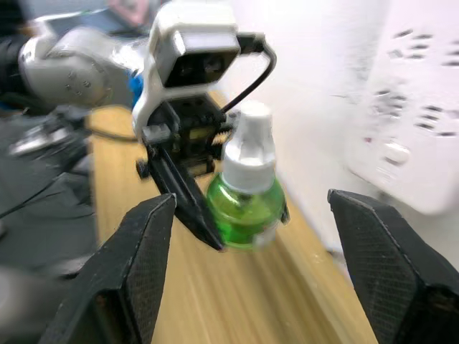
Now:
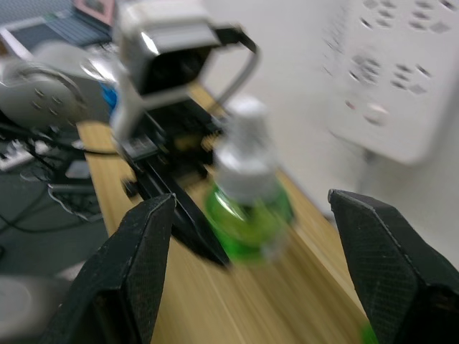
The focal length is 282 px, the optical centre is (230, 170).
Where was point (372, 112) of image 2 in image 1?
[391, 151]
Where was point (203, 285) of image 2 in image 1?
[188, 306]
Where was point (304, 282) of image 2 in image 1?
[296, 320]
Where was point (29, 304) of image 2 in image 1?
[9, 297]
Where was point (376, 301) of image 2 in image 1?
on the gripper
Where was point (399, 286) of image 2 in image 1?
on the gripper
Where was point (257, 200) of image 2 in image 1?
moved
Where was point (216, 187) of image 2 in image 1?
moved
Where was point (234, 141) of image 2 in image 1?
moved
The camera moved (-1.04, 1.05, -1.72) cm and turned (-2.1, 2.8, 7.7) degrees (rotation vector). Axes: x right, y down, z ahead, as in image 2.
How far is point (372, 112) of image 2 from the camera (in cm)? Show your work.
In image 1: (391, 151)
Lens distortion: small
Corrected for the turn = (391, 151) rotated by (2.1, -2.8, -7.7) degrees = (369, 121)
Shift in y = 121 − 112 = 9 px, too small to triangulate
Estimated depth ≈ 25.1 cm
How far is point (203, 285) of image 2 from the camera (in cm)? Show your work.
In image 1: (188, 306)
Lens distortion: small
Corrected for the turn = (188, 306) rotated by (2.1, -2.8, -7.7) degrees = (192, 300)
Shift in y = 300 − 285 = 15 px
Pixels from centre = 300 − 170 = 130 px
Depth = (focal length × move down − pixels from centre × move ahead) / shift = (282 × 1.05 − 130 × (-1.72)) / 15 = (296.1 − (-223.6)) / 15 = 519.7 / 15 = 34.6 cm
